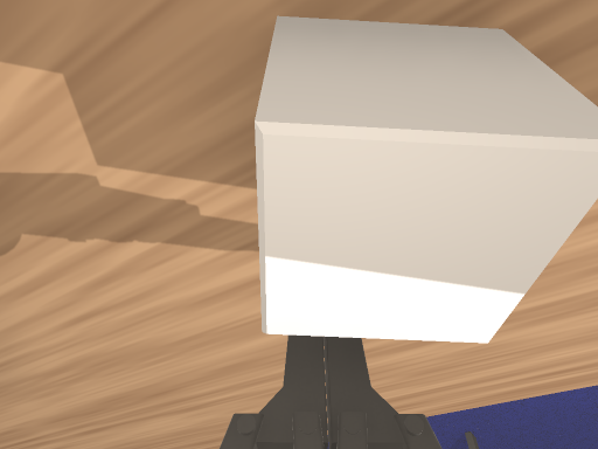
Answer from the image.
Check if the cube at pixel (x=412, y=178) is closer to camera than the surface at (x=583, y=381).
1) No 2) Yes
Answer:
2
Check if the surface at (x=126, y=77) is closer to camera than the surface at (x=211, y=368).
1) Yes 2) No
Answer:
1
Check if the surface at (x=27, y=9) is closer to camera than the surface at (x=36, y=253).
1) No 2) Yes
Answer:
2
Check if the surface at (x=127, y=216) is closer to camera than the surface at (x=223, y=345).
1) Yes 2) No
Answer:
1
